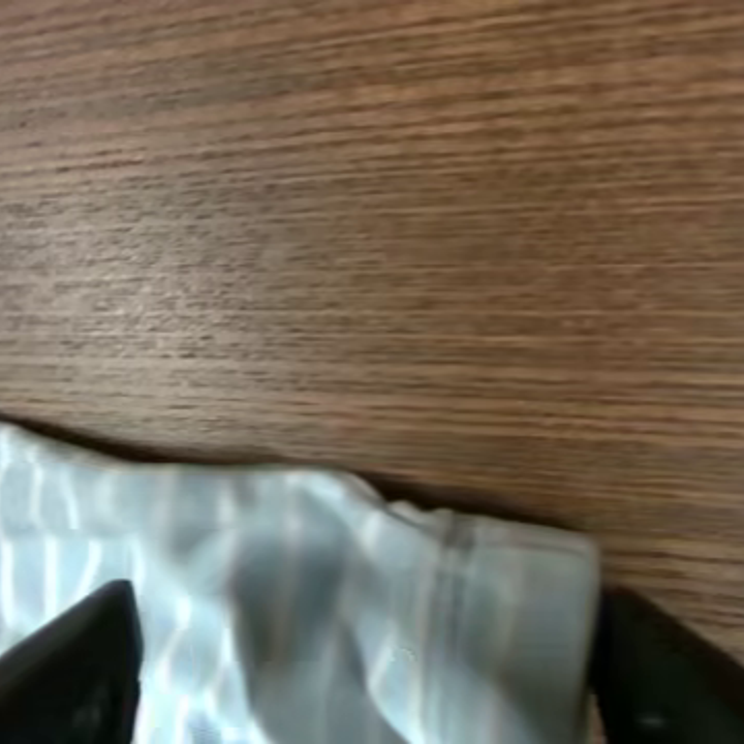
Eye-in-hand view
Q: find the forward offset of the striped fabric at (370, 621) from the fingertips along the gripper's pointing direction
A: About 0.006 meters
